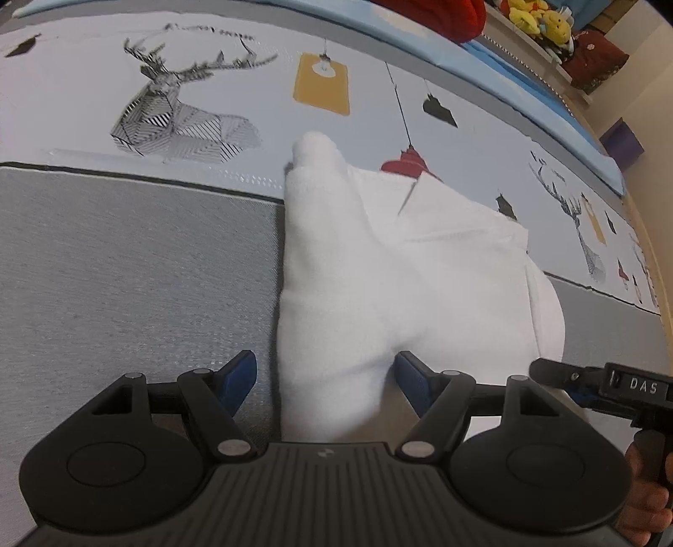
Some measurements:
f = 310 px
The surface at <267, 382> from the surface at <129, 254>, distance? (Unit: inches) I'd say 4.4 in.
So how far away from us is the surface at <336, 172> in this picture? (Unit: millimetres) Estimated at 179 mm.
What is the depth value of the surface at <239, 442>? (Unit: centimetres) Depth: 6.2 cm.
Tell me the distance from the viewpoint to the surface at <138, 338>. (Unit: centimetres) I'd estimate 14.6 cm.
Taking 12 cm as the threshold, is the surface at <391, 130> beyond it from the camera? yes
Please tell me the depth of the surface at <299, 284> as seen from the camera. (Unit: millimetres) 160 mm or so.
